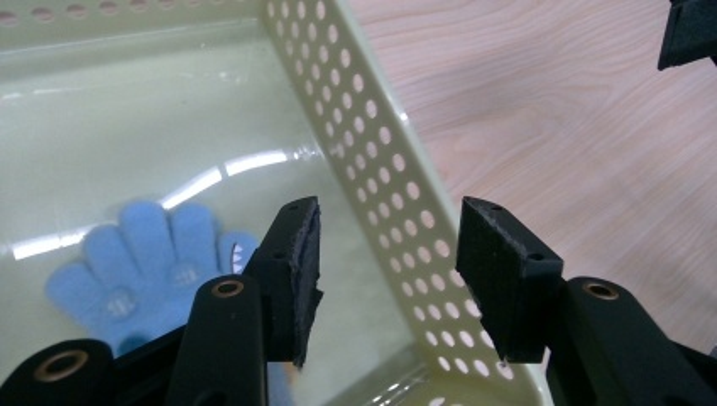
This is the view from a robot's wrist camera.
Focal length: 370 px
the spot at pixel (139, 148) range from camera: 20.7 cm
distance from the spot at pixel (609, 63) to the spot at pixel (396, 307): 35.2 cm
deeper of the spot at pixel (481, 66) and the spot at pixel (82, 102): the spot at pixel (481, 66)
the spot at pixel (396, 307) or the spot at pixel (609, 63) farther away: the spot at pixel (609, 63)
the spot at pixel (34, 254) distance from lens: 17.7 cm
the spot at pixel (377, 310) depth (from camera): 22.2 cm
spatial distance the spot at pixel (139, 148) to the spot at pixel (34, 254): 7.2 cm
